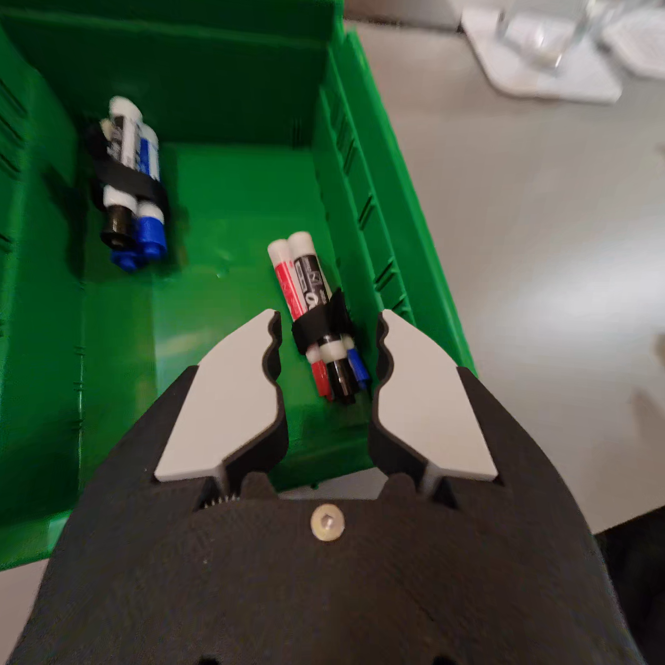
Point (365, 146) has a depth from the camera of seventeen centimetres.
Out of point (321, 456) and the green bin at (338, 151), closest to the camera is point (321, 456).
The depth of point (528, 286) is twenty-seven centimetres.
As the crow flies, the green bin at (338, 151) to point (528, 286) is twenty-two centimetres.
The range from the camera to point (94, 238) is twenty centimetres.
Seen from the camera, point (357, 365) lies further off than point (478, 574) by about fourteen centimetres.
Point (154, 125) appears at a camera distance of twenty-three centimetres.
